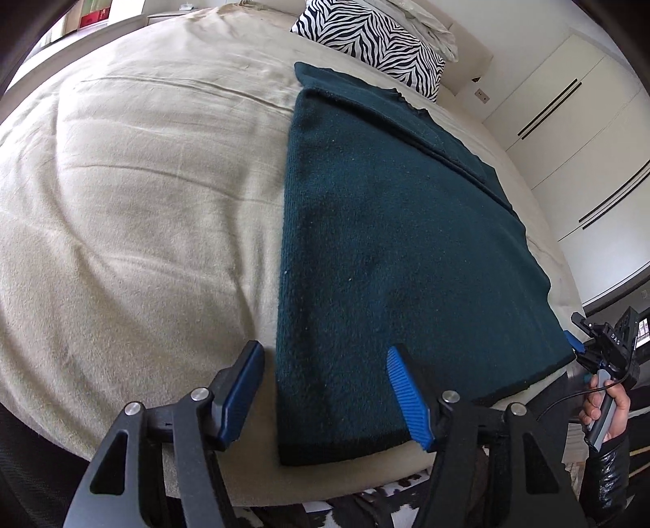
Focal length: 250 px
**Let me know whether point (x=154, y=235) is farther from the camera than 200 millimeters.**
No.

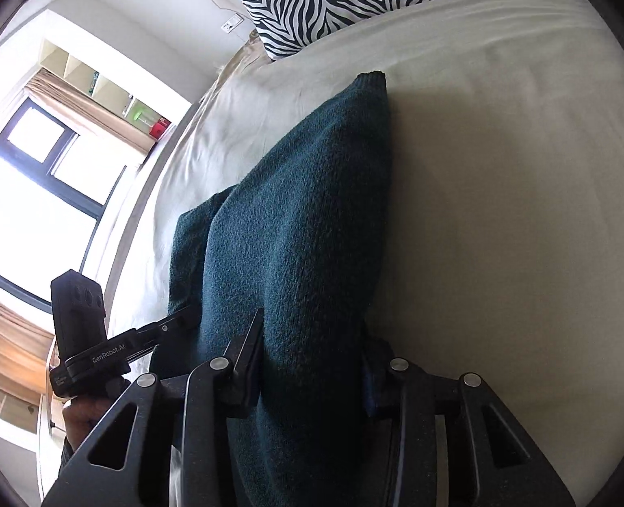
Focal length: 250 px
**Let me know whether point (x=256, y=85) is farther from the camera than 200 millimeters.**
Yes.

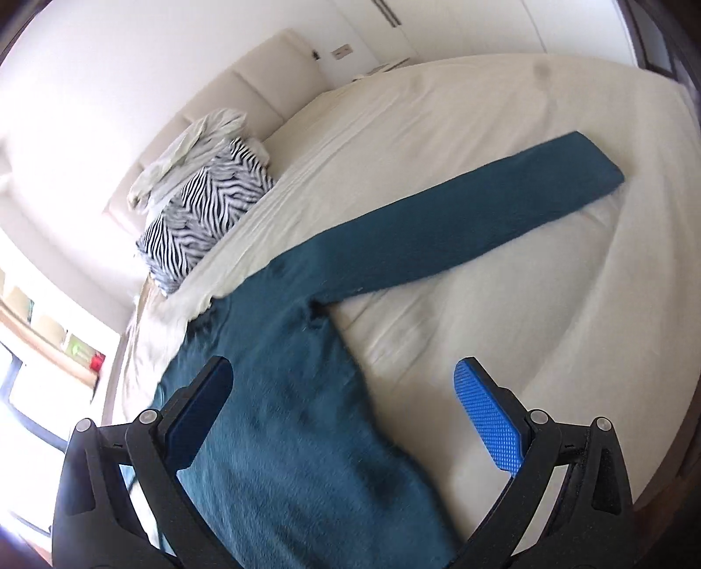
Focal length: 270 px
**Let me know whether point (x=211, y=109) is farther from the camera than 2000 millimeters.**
No.

